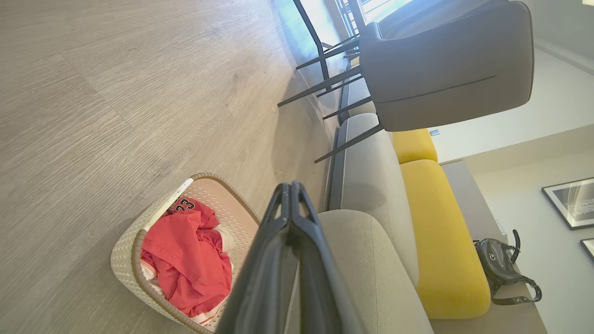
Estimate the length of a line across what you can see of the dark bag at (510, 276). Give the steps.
Physical span ≈ 38.9 cm
Edges: (499, 240), (519, 303)
Apparent span = √((519 - 499)² + (303 - 240)²) = 66 px
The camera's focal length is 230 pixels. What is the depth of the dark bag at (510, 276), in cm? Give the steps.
Distance = focal length × physical span / apparent span = 230 × 38.9 / 66 = 135.6 cm
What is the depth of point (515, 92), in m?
0.755
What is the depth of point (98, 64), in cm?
46.1
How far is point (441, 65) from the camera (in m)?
0.793
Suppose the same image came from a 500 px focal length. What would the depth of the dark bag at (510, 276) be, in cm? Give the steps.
Distance = focal length × physical span / apparent span = 500 × 38.9 / 66 = 294.7 cm
